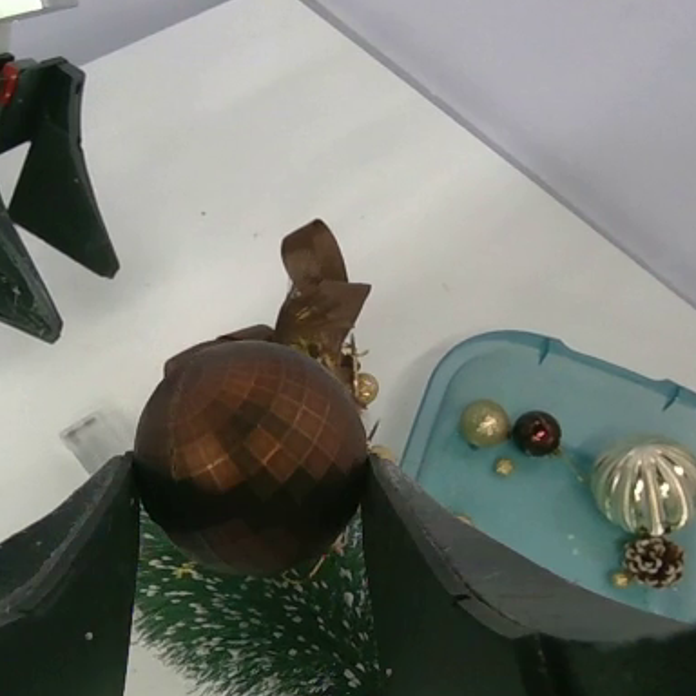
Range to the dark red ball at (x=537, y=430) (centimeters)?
56 centimeters

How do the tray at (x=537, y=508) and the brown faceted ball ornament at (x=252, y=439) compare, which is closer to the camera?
the brown faceted ball ornament

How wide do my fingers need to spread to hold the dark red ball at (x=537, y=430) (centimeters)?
4 centimeters

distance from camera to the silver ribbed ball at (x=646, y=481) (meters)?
0.50 meters

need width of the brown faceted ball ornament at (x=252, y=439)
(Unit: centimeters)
5 centimeters

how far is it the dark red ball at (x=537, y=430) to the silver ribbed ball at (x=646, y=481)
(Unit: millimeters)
85 millimeters

